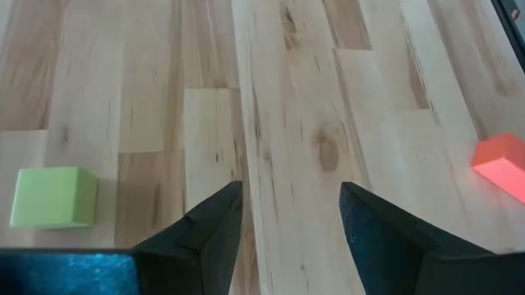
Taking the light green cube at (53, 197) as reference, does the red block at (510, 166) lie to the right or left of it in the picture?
right

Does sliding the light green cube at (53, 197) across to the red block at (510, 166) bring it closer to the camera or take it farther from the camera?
farther

